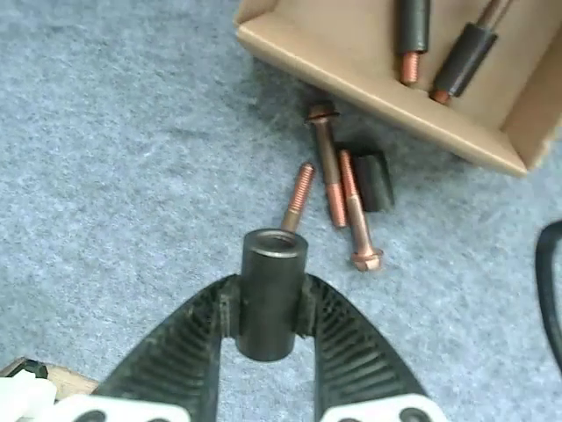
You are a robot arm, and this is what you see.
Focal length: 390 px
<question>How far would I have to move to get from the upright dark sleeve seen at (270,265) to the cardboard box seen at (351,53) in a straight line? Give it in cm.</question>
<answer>roughly 16.2 cm</answer>
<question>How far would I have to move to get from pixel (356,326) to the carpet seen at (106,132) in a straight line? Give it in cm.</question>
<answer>roughly 20.6 cm</answer>
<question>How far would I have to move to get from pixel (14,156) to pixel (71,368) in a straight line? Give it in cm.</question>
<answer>roughly 14.7 cm</answer>
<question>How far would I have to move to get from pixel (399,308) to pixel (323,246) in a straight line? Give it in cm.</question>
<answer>roughly 6.3 cm</answer>
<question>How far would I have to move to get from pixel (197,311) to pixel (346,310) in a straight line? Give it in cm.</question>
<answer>roughly 3.9 cm</answer>
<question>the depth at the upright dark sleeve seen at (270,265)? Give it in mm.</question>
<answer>roughly 102 mm</answer>
